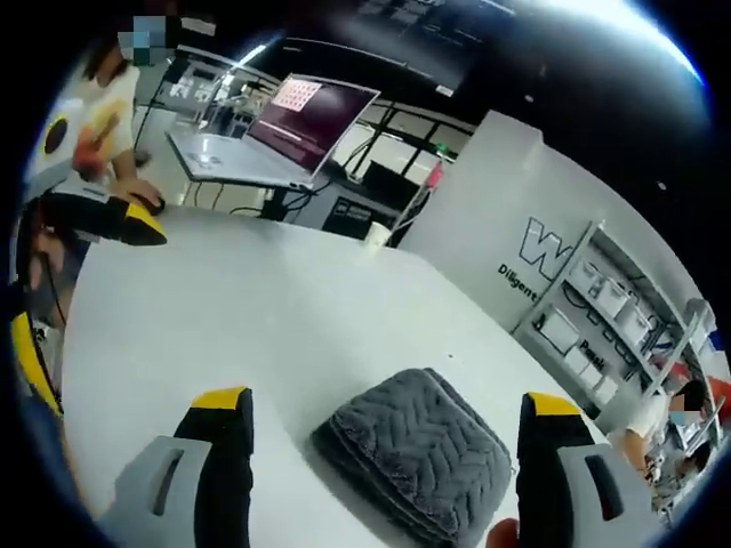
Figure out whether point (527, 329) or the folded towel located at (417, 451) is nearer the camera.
the folded towel located at (417, 451)
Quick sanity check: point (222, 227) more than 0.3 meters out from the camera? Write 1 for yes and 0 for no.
1
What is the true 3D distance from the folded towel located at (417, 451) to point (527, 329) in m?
2.073 meters
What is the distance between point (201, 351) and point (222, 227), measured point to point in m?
0.298 meters
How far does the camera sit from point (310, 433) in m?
0.189 meters
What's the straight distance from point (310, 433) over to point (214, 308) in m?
0.180 meters
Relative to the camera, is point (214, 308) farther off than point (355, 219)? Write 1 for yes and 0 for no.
0
